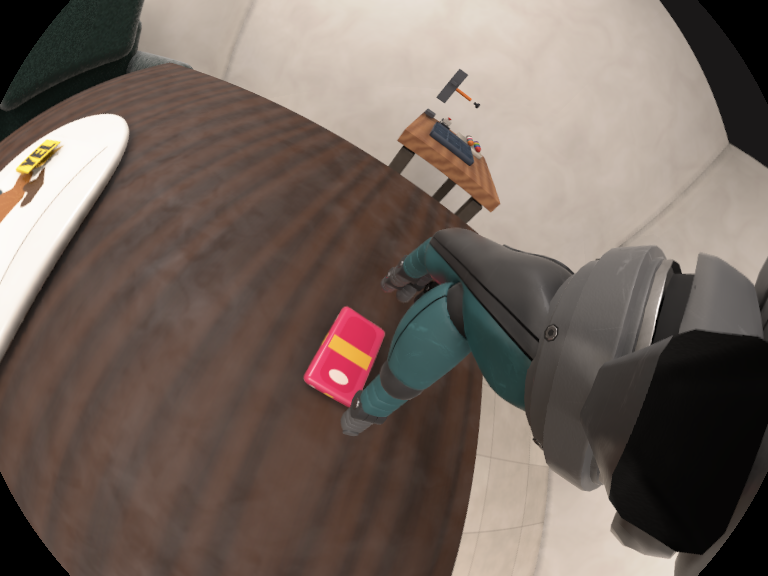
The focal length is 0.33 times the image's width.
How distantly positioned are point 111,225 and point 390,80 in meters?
1.881

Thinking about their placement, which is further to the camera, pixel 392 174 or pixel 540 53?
pixel 540 53

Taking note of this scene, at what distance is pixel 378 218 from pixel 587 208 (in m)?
2.170

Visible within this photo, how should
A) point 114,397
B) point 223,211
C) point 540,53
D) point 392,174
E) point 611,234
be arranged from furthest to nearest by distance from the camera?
point 611,234
point 540,53
point 392,174
point 223,211
point 114,397

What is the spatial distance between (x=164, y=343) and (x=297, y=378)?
0.125 m

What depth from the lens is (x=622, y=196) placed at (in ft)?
4.573

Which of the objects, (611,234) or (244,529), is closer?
(244,529)

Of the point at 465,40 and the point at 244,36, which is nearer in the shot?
the point at 465,40

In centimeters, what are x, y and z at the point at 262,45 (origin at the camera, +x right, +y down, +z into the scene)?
(-97.9, -195.3, 123.3)

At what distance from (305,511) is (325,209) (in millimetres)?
355

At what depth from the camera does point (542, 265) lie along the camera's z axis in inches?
2.56

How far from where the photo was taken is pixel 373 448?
0.685 ft

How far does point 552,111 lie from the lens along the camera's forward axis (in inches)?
47.80

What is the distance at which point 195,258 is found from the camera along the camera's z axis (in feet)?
0.683

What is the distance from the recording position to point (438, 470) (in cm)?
22.5

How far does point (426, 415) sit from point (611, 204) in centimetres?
240.1

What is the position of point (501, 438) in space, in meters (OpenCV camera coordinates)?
(0.714, 0.914, 1.260)

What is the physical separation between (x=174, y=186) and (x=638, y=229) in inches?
116.07

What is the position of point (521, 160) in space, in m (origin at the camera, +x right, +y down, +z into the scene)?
(1.023, -0.949, 1.557)

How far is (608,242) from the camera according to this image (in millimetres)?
1719

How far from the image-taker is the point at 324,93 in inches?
60.21

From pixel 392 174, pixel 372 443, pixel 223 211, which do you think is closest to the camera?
pixel 372 443

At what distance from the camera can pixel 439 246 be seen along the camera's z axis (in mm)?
118
